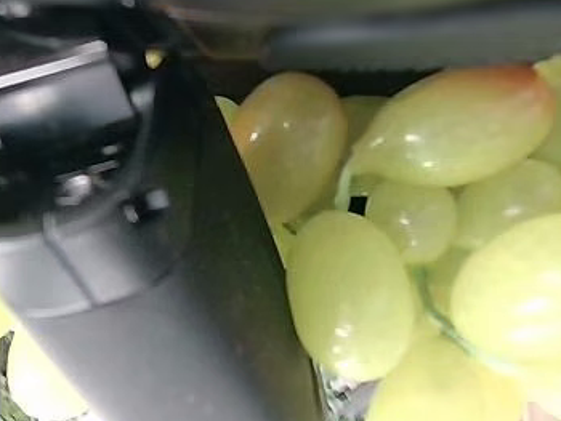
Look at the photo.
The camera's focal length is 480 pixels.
Q: Of pixel (282, 386) and pixel (173, 277), is the latter farther from the camera? (Y/N)
A: N
Q: Would you say pixel (545, 71) sits under 45 millimeters away from the camera? (Y/N)
A: N
Q: Answer this for the image: pixel (82, 188) closer to the camera than pixel (460, 386)? (Y/N)
A: Y
Q: how far between pixel (345, 141) and pixel (504, 327)
I need it in mm. Roughly is fine. Leave out the unit.
A: 44
Q: Looking at this photo, what's the depth of pixel (504, 327) in mm? Roughly is fine. Leave out the unit.
A: 79
Q: what depth is pixel (345, 141) at
I need it in mm. Roughly is fine. Leave out the unit.
A: 92
